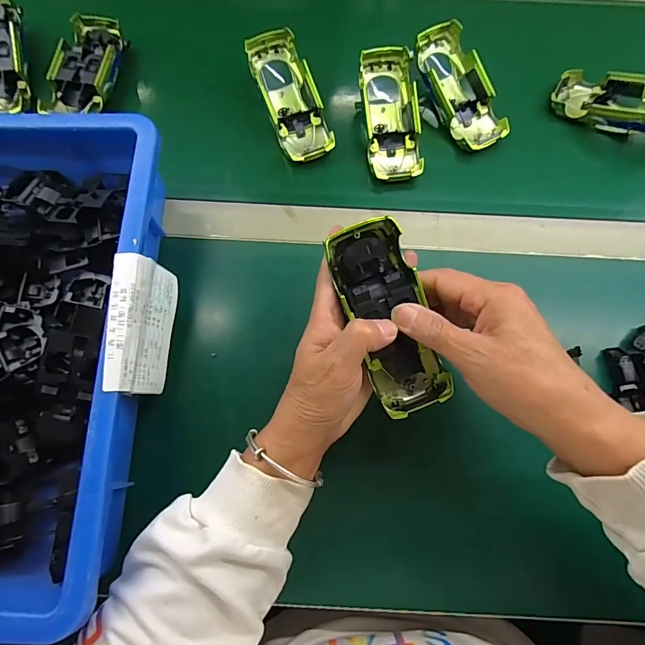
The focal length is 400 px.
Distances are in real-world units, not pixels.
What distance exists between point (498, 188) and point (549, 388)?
27.4cm

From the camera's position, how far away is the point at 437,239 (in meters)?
0.380

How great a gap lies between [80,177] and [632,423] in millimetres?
468

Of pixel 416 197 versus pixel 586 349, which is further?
pixel 416 197

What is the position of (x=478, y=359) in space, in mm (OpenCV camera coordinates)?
(89, 21, 227)

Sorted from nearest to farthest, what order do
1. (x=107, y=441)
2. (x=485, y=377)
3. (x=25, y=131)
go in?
(x=485, y=377) < (x=107, y=441) < (x=25, y=131)

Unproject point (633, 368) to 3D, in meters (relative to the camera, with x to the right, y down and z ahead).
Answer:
(0.263, 0.039, 0.335)

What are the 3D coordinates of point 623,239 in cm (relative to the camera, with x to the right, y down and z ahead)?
(29.1, -8.0, 38.3)

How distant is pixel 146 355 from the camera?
303mm

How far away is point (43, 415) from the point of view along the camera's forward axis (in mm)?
289

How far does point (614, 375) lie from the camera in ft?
1.123

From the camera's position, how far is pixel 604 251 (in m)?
0.384

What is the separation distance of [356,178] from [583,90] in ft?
0.905

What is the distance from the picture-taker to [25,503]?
0.293 meters

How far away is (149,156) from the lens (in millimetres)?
320

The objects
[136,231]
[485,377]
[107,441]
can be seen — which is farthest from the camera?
[136,231]

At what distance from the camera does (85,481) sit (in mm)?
246

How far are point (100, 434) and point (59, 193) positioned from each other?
0.237 meters

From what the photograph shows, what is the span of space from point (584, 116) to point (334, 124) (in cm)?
26.7

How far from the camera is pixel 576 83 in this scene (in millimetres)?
441

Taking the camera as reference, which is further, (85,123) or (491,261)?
(491,261)

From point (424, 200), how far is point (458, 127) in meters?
0.089

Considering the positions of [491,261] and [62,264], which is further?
[491,261]
